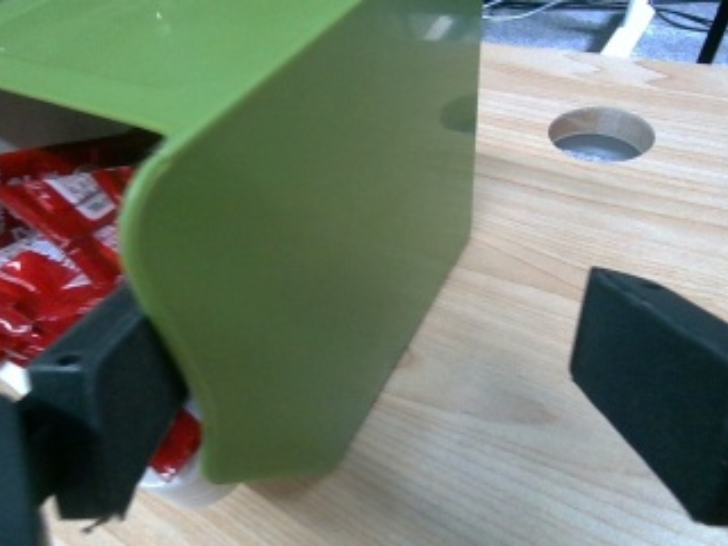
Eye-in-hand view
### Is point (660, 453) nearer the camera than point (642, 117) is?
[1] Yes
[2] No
1

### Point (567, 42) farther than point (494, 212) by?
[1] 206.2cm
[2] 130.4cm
2

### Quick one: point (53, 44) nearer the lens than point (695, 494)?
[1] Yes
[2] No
2

